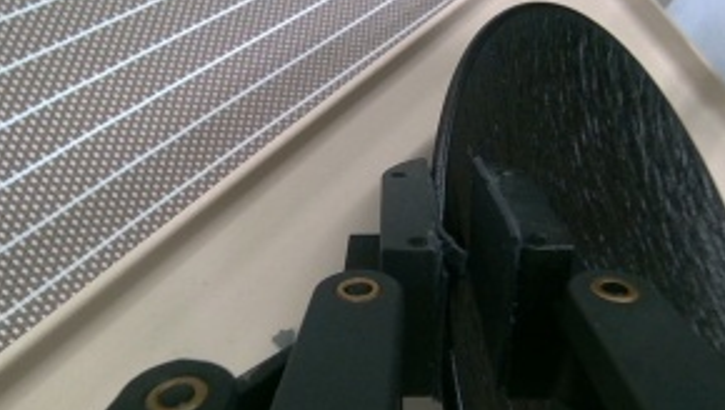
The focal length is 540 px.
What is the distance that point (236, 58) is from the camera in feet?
0.570

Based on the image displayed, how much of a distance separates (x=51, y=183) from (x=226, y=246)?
0.149 feet

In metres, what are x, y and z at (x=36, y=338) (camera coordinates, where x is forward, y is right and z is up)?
(0.119, -0.069, -0.028)

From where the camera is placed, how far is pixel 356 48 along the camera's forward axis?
0.641 feet

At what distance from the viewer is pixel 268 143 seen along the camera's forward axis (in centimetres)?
15.7

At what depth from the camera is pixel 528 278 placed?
0.256 feet

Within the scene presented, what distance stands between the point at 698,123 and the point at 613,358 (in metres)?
0.263

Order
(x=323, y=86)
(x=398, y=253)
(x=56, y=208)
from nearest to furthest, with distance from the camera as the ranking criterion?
(x=398, y=253) < (x=56, y=208) < (x=323, y=86)

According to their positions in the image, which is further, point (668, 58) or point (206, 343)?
point (668, 58)

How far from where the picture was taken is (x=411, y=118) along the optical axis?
191 mm

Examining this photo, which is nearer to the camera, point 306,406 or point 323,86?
point 306,406

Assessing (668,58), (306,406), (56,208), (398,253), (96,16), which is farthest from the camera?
(668,58)

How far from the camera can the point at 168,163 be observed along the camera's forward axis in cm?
15.4

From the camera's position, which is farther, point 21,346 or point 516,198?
point 21,346

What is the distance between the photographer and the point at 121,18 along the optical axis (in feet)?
0.533

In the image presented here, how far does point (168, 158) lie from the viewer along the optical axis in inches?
6.08

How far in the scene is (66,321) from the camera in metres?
0.124

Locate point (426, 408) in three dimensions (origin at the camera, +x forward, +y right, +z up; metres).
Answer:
(0.158, 0.019, -0.060)

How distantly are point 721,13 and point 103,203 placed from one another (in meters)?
0.359

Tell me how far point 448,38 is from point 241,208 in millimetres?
110

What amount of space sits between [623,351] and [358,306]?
3.2 centimetres

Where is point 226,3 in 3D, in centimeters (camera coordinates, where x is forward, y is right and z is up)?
(17.9, -4.4, 6.6)
